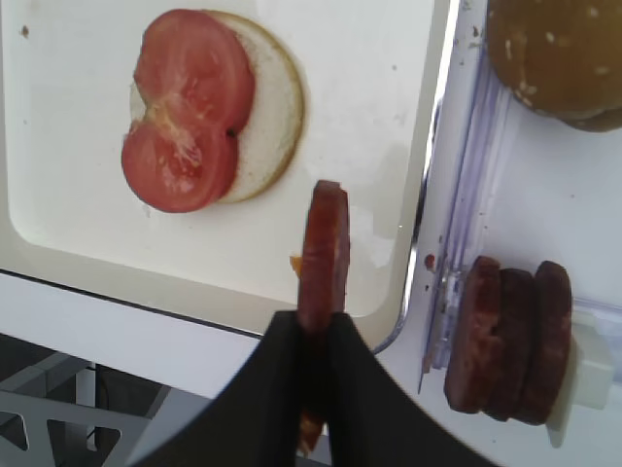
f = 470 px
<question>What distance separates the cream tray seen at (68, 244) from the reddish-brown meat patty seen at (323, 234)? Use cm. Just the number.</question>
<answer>22.6</answer>
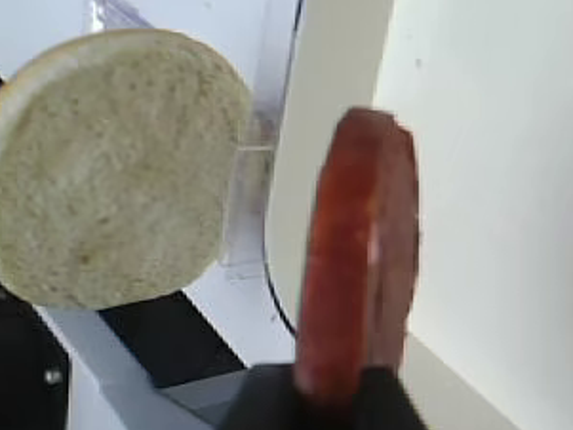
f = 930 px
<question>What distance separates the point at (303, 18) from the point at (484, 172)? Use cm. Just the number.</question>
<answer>6.2</answer>
